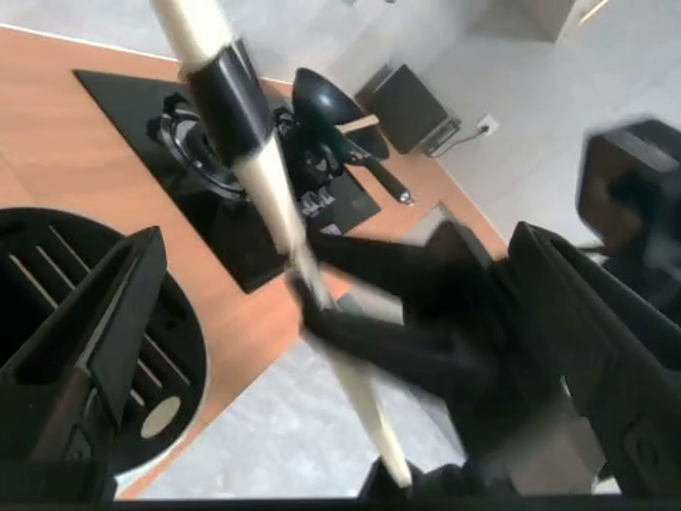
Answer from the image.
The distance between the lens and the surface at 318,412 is 191.8 centimeters.
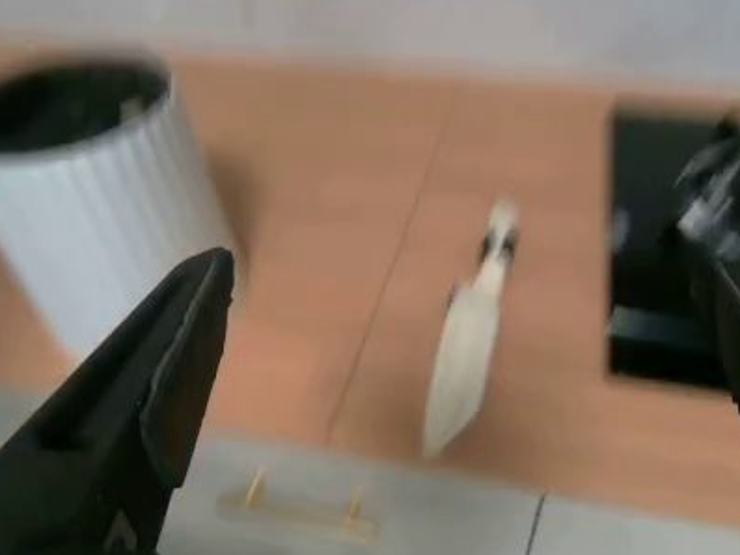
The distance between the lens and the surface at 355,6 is 81.9 centimeters.
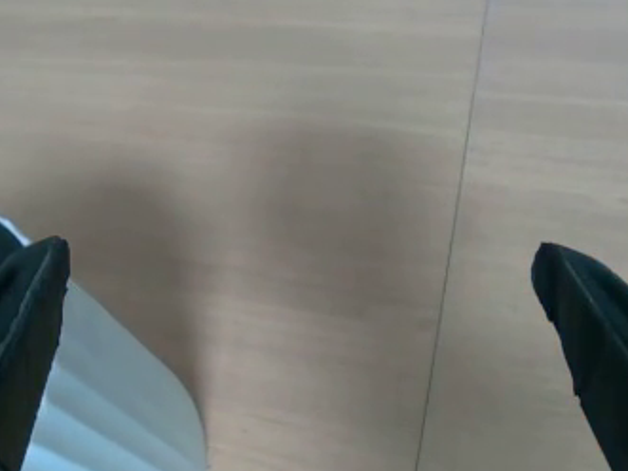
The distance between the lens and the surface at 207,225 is 47.9 centimeters.
